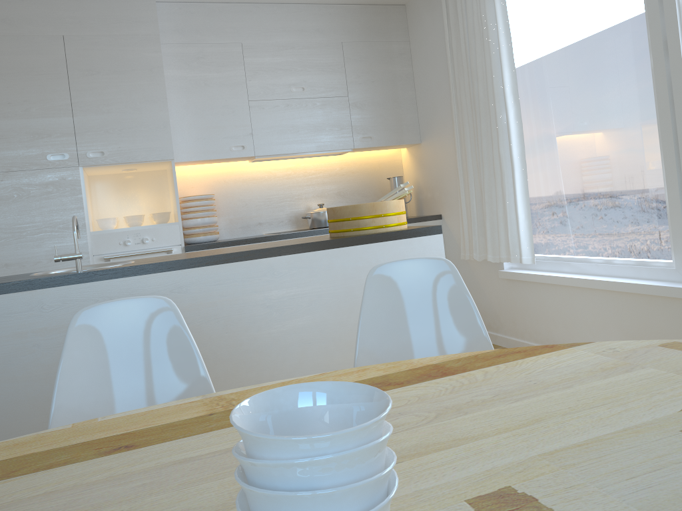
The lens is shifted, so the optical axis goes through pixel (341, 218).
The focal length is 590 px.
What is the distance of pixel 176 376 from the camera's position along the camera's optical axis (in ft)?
5.04

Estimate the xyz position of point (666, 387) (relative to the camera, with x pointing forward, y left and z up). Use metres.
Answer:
(0.93, -0.51, -0.27)

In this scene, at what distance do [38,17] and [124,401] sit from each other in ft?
10.4

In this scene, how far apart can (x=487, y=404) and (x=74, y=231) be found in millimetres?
1771

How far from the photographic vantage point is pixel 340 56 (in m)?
4.66

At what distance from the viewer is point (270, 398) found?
1.99ft

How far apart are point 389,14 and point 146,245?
2.66 metres

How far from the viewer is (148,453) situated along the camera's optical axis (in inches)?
35.6

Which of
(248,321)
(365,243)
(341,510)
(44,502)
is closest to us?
(341,510)

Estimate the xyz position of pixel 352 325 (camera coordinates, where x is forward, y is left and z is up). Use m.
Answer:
(2.50, -0.05, -0.45)

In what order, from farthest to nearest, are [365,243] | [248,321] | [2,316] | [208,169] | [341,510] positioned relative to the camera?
1. [208,169]
2. [365,243]
3. [248,321]
4. [2,316]
5. [341,510]

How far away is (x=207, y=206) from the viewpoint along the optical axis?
14.4 feet

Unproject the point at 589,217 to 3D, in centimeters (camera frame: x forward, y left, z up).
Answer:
(334, -140, 1)

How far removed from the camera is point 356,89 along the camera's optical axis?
4.70 m

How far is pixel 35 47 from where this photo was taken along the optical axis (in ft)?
12.3

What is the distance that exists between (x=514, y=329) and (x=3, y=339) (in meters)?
3.03

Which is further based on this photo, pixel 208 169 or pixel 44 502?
pixel 208 169

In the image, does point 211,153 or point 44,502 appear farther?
point 211,153

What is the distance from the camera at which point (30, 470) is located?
892 mm

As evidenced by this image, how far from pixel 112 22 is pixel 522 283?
3.19 meters

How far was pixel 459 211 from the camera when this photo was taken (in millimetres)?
4304

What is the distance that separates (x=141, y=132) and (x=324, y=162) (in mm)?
1601

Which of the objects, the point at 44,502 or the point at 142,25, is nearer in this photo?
the point at 44,502
